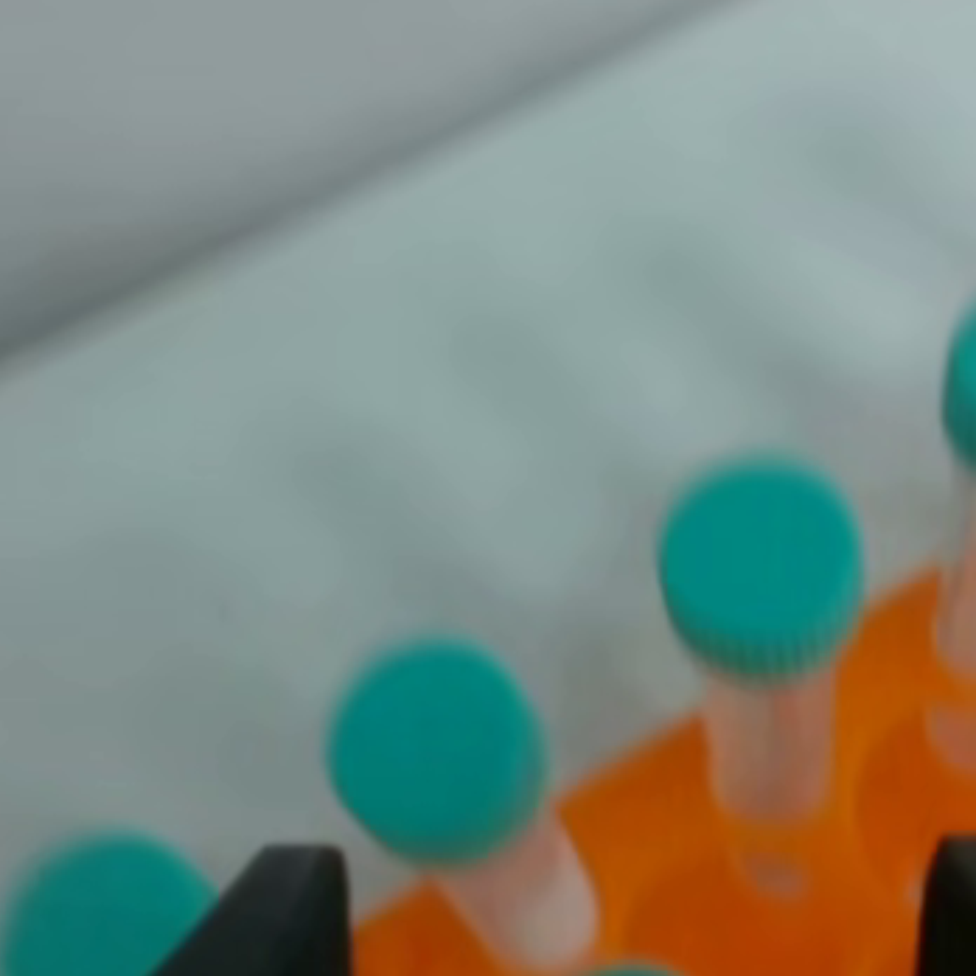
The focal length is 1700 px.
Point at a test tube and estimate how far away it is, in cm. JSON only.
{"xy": [438, 750], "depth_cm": 15.6}
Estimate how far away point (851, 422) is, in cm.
31.1
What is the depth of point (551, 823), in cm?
17.1
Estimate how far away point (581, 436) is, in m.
0.316
